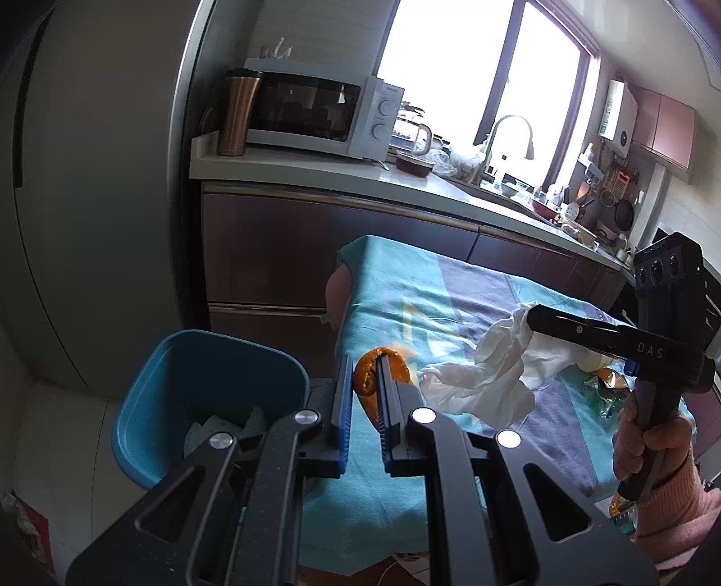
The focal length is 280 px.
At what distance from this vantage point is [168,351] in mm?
265

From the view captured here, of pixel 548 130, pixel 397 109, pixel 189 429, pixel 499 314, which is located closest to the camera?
pixel 189 429

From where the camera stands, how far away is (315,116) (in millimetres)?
616

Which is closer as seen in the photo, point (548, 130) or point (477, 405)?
point (477, 405)

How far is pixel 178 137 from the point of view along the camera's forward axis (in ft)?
1.211

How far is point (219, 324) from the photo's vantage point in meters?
0.697

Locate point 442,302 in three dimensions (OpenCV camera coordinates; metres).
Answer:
(0.114, 0.015, 0.384)

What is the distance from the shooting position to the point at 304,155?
64.3 centimetres

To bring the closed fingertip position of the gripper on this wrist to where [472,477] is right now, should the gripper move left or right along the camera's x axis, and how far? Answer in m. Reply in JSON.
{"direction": "right", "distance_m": 0.027}

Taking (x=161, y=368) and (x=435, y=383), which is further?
(x=161, y=368)

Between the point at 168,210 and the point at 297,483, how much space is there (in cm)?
53.3

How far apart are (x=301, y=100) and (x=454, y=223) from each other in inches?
20.72

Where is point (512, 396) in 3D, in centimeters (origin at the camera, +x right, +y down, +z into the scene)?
(10.4, 7.2, 16.3)

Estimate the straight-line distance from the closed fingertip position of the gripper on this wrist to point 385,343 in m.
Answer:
0.163

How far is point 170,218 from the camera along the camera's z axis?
0.425 meters

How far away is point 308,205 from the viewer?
0.575 meters

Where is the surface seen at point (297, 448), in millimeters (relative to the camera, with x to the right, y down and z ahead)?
(-18, 43, 67)

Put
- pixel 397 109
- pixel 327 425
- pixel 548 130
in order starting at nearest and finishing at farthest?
pixel 327 425
pixel 397 109
pixel 548 130

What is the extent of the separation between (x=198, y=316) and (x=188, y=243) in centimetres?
22.4

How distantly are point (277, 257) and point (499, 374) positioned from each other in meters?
0.565

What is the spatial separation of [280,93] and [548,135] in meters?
1.705

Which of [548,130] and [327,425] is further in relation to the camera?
[548,130]

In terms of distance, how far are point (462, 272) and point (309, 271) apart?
1.198 feet

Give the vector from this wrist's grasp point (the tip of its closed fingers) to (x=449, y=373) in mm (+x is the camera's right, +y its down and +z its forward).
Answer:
(62, 23, 54)

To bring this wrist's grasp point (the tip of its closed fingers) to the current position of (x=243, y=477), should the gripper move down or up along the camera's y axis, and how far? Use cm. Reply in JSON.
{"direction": "down", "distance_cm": 2.0}

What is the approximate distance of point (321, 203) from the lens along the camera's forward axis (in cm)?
57.9

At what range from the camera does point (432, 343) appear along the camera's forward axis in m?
0.309
